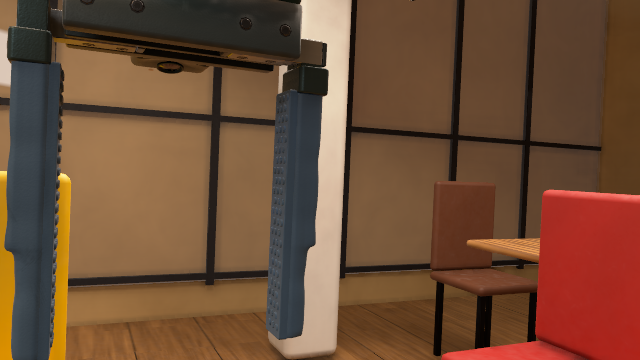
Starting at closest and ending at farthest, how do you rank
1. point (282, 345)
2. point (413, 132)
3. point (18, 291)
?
point (18, 291)
point (282, 345)
point (413, 132)

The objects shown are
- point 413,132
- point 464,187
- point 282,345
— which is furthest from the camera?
point 413,132

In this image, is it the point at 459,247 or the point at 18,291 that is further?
the point at 459,247

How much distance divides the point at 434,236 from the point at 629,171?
2.86m

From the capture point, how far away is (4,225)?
1.20 metres

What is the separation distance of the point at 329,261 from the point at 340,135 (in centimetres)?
69.1

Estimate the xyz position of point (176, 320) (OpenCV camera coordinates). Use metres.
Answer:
(-0.946, 0.926, 3.455)

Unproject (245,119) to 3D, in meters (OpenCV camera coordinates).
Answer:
(-0.513, -0.416, 3.605)

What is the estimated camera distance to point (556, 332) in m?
1.72

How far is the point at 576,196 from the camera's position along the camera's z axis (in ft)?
5.47

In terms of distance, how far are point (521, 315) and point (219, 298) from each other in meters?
2.25

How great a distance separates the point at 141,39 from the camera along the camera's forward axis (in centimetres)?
17.9

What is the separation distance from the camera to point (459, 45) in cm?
432.7

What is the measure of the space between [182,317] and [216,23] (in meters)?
3.58

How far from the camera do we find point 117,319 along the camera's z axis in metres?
3.35

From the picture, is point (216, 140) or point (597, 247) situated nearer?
point (597, 247)

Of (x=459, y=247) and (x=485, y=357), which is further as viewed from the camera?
(x=459, y=247)

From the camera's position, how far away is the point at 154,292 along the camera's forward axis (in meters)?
3.44

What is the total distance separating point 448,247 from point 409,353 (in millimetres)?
649

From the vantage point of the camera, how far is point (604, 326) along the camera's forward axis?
1562 mm

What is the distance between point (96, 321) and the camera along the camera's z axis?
3.30 metres

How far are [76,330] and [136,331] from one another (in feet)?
1.16

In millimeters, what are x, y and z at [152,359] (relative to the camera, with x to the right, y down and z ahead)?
(-880, 943, 2754)
